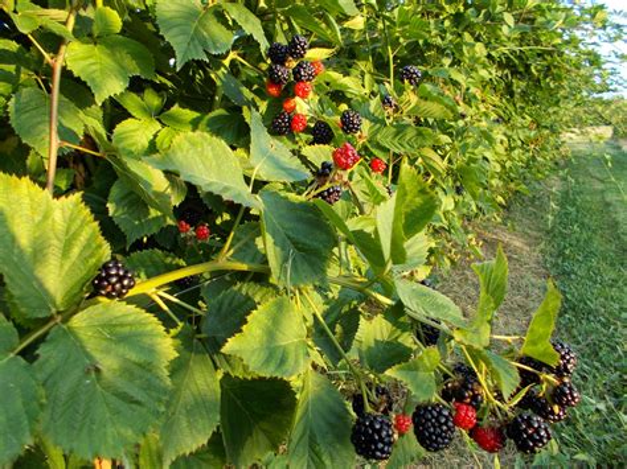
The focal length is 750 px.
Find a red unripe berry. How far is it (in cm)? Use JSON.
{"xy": [488, 437], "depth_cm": 40.3}
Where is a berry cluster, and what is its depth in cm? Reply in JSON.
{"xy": [282, 78], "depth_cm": 55.8}
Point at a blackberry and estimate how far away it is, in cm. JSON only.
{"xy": [373, 436], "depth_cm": 37.0}
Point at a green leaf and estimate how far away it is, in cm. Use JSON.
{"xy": [103, 379], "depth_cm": 33.4}
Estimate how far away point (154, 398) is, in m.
0.339
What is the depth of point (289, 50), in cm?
56.1
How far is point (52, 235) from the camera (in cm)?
35.1
